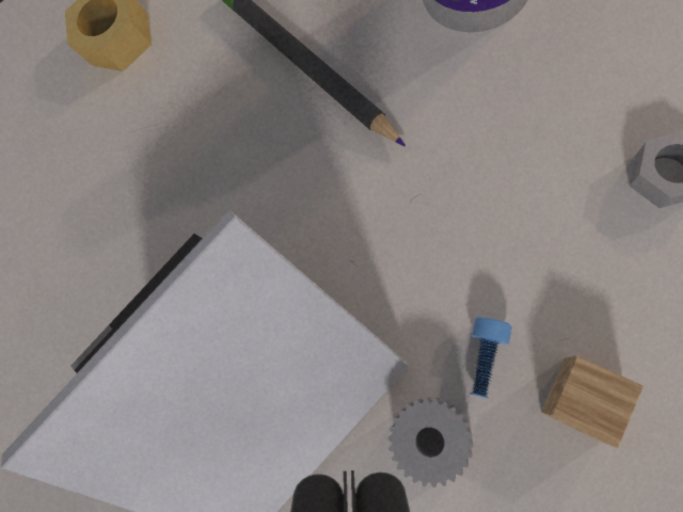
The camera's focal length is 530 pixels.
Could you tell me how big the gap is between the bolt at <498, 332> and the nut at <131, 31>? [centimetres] 23.3 centimetres
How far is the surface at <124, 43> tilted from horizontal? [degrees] 90°
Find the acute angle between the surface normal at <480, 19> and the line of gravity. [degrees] 90°
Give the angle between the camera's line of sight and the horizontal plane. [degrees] 72°
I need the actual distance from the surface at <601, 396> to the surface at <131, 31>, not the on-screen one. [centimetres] 28.5 centimetres
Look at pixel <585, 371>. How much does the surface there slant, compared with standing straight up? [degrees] 90°
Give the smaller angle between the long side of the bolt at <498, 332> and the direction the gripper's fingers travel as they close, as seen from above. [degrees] 74°
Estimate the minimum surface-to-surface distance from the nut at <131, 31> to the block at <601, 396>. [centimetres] 27.0 centimetres
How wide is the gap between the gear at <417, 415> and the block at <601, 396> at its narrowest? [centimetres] 2.9 centimetres
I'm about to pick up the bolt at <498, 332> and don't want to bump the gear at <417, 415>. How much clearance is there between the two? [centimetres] 0.8 centimetres
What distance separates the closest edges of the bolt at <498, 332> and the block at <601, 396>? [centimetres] 2.1 centimetres
